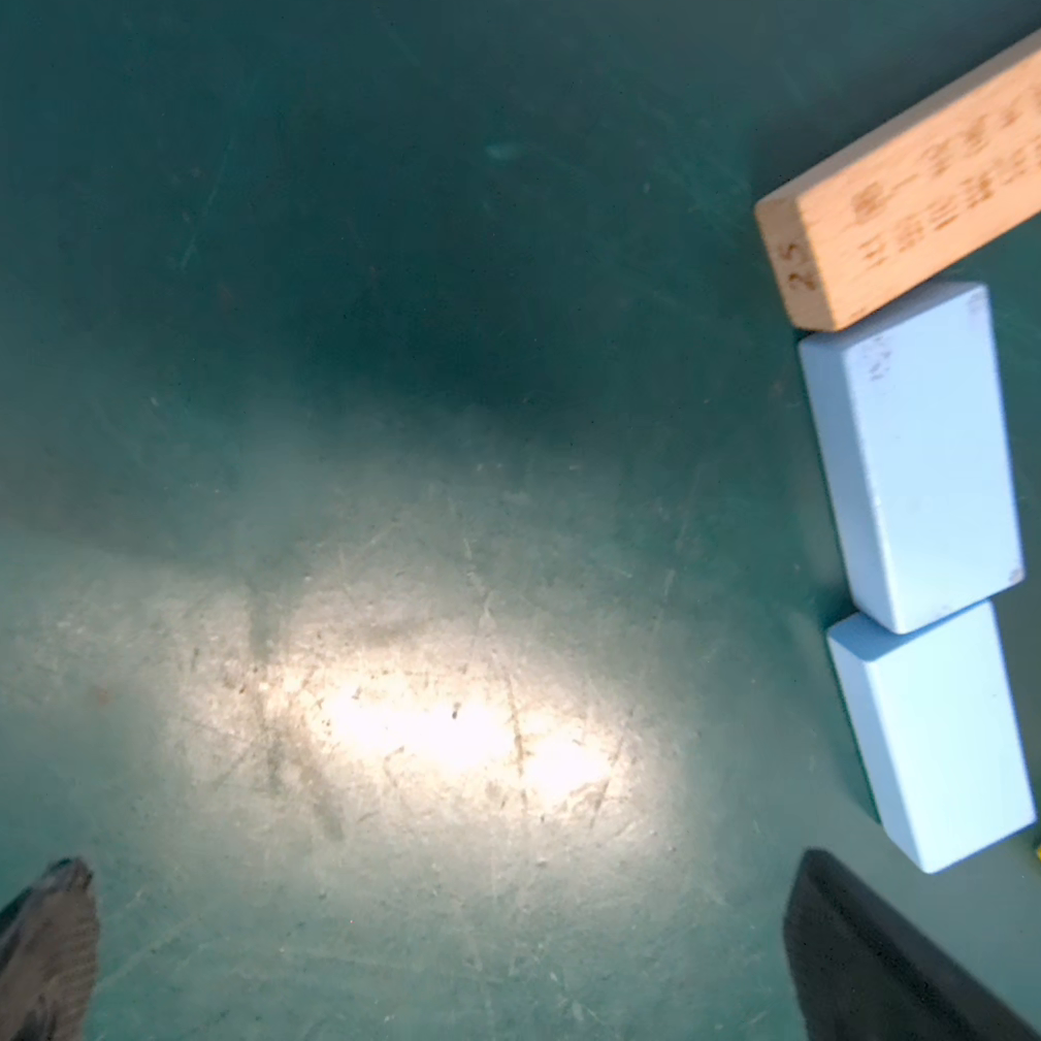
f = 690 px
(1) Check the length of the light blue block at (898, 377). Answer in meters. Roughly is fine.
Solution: The longest visible dimension of the light blue block at (898, 377) is 0.06 m.
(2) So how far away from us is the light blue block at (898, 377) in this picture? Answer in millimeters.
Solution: The depth of the light blue block at (898, 377) is 127 mm.
